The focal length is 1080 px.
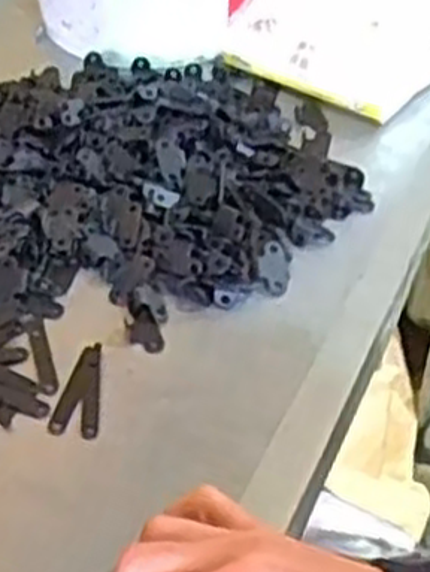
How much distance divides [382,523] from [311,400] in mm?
813

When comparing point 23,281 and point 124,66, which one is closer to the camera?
point 23,281

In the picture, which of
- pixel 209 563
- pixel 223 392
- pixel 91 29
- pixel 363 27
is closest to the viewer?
pixel 209 563

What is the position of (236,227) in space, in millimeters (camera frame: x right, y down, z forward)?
(11, -31, 571)

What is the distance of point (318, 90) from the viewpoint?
0.656 metres

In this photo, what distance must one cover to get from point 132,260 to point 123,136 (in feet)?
0.310

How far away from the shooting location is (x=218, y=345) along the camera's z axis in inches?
20.65

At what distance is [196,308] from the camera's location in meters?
0.537

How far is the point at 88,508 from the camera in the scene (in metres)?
0.456

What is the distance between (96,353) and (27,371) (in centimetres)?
3.4

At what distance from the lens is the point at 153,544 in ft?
1.278

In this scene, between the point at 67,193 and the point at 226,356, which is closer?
the point at 226,356

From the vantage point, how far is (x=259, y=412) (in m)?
0.497

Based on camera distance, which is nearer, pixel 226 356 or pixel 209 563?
pixel 209 563

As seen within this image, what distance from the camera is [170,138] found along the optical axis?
0.621 meters

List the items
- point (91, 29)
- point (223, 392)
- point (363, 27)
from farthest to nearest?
point (91, 29)
point (363, 27)
point (223, 392)

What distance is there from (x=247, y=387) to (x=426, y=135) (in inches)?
9.10

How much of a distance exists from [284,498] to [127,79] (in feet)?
1.013

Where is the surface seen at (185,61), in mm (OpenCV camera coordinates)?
(-19, -148, 708)

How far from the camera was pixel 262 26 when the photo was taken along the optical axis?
685 mm

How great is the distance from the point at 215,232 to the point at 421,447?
89.3 centimetres

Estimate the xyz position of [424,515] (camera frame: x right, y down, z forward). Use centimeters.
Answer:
(24.4, 26.7, 128.7)

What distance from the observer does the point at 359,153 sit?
63.3 centimetres
